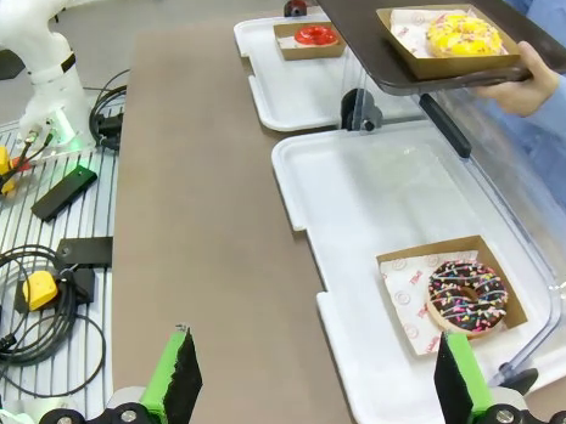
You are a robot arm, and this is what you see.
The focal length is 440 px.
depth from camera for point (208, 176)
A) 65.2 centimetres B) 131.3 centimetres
A) 65.2 centimetres
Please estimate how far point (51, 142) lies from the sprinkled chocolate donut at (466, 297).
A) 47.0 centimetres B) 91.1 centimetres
B) 91.1 centimetres
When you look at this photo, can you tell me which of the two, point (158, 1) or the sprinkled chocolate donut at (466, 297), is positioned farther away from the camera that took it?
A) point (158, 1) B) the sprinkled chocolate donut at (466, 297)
A) point (158, 1)
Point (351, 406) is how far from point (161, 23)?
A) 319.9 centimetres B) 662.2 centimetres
A) 319.9 centimetres
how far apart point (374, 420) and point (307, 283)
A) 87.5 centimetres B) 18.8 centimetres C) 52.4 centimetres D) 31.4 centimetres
B) 18.8 centimetres
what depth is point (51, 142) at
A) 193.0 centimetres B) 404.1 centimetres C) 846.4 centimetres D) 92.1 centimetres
D) 92.1 centimetres
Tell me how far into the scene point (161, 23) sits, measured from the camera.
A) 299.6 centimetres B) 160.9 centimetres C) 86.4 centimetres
A) 299.6 centimetres
